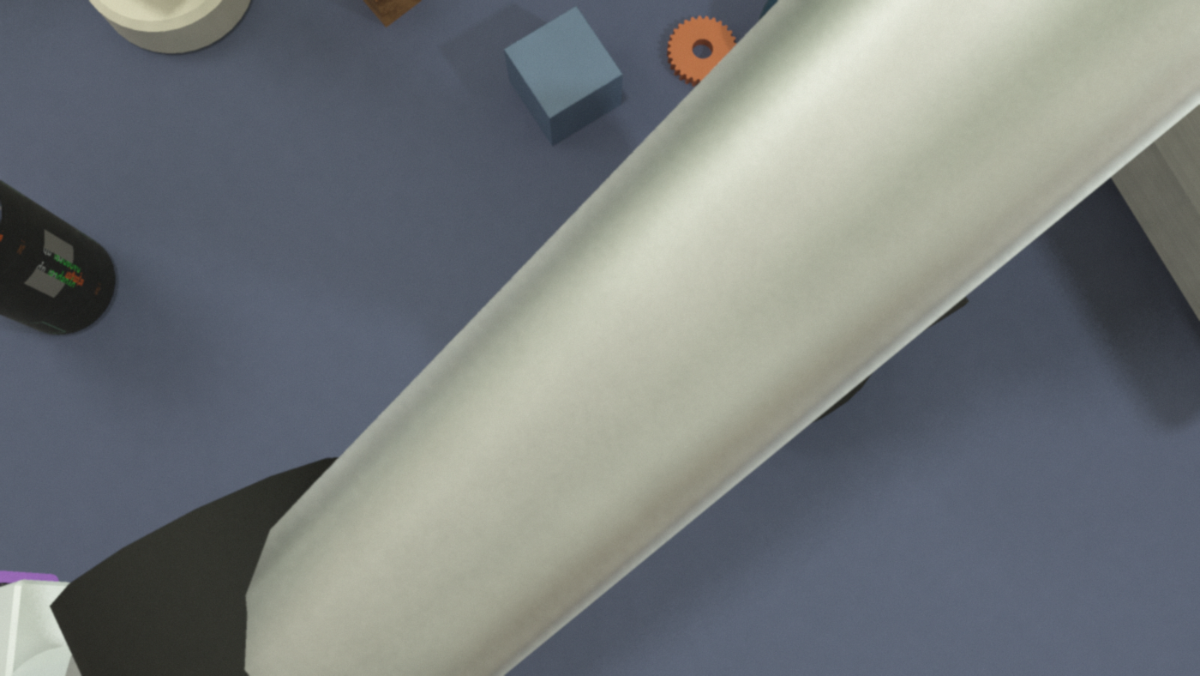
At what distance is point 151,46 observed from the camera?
650mm

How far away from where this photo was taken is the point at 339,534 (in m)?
0.281

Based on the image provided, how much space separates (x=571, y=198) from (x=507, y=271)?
50 mm

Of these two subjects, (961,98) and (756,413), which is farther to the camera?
(756,413)

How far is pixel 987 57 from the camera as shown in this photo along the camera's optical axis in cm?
20.3

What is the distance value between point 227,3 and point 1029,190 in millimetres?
519

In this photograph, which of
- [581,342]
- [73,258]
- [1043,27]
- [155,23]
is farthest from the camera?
[155,23]

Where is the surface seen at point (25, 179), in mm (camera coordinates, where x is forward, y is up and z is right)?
(648, 82, -297)

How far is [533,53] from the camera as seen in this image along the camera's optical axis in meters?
0.617

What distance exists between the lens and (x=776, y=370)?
23.5 cm

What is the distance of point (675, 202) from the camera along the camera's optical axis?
0.764 ft

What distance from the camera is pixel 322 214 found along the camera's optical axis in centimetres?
64.6

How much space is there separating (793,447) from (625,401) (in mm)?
398

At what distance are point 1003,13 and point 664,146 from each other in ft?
0.221

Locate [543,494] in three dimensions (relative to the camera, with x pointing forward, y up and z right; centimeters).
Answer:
(25.4, -3.2, -1.2)

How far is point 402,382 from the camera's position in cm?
63.1

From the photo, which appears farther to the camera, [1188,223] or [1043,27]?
[1188,223]
